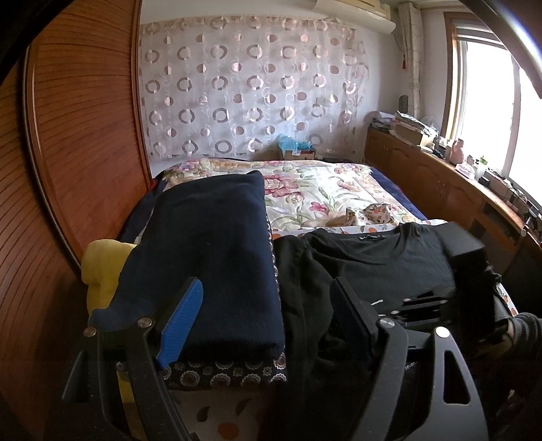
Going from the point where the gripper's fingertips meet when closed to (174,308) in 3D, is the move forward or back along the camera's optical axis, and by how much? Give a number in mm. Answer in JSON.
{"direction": "back", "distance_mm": 50}

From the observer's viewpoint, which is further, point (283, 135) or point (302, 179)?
point (283, 135)

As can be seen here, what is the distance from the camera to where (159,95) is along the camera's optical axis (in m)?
1.422

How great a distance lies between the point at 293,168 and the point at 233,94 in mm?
978

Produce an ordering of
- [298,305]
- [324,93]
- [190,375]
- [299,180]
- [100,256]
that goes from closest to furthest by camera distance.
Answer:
1. [190,375]
2. [298,305]
3. [100,256]
4. [299,180]
5. [324,93]

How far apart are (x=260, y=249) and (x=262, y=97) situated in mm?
1875

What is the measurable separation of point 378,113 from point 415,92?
1.726 feet

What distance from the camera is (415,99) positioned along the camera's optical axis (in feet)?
4.565

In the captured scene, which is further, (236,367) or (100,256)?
(100,256)

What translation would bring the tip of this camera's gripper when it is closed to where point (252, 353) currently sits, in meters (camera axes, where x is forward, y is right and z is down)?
(0.004, -0.009, 0.057)

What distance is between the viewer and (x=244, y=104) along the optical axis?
1652 millimetres

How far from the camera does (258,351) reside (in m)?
0.136

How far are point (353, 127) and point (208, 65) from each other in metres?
1.559

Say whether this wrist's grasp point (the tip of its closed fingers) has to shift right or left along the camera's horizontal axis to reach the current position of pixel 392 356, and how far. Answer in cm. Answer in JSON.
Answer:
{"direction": "right", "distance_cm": 4.2}

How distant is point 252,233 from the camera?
0.696 feet

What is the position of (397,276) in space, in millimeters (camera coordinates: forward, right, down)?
(275, 206, 75)

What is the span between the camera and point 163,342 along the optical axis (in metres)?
0.061

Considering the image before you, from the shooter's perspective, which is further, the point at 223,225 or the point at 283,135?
the point at 283,135

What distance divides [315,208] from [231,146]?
129.3 centimetres

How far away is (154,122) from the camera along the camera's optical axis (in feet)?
5.146

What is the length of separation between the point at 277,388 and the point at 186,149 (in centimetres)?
201.9

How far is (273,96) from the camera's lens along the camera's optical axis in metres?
1.647

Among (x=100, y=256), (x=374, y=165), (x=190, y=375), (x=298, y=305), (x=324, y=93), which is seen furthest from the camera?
(x=374, y=165)

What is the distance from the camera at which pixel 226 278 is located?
0.176 meters

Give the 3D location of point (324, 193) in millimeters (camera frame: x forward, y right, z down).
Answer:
(1029, 299, -176)

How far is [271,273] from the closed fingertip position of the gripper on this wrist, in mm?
61

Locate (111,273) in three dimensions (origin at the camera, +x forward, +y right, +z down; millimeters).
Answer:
(306, -286, 83)
